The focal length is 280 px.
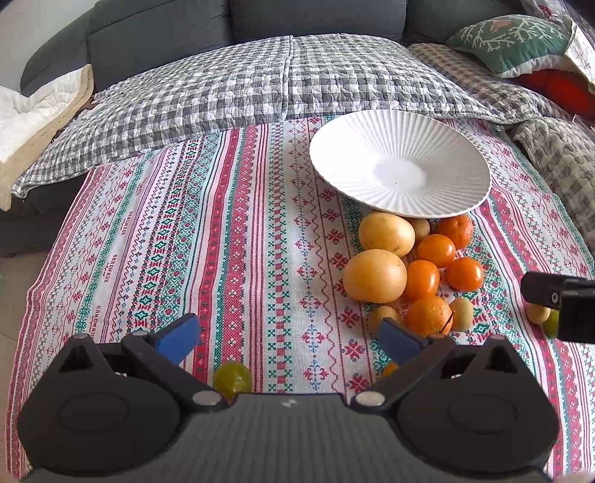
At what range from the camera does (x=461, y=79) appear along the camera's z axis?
44.3 cm

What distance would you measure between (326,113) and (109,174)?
0.40 meters

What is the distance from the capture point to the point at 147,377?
73mm

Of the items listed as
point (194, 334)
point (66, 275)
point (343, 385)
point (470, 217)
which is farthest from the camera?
point (66, 275)

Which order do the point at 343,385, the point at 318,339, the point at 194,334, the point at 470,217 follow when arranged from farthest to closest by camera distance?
the point at 470,217 → the point at 318,339 → the point at 343,385 → the point at 194,334

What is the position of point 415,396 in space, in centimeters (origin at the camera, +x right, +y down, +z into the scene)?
(3.1, 3.6, 5.7)

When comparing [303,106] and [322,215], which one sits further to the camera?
[303,106]

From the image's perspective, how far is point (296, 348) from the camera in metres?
0.21

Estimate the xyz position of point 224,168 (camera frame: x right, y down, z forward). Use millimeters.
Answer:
(-90, -119, 362)

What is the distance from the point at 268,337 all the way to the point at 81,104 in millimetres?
1089

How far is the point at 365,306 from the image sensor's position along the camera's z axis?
0.745ft

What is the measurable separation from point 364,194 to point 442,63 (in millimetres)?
602

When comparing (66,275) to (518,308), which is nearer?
(518,308)

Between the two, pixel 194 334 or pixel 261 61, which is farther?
pixel 261 61

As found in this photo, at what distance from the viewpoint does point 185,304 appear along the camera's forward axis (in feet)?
0.80

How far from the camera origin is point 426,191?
0.28 m

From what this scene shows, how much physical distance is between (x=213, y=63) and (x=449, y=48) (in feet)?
2.28

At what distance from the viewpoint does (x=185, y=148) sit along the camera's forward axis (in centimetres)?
40.2

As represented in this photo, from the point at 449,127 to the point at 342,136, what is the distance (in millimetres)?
154

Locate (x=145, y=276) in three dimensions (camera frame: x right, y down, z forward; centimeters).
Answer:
(-15.6, 2.4, 27.3)

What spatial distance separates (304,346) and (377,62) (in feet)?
1.72

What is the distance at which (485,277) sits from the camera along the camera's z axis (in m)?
0.22

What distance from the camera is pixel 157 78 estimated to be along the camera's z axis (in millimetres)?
595
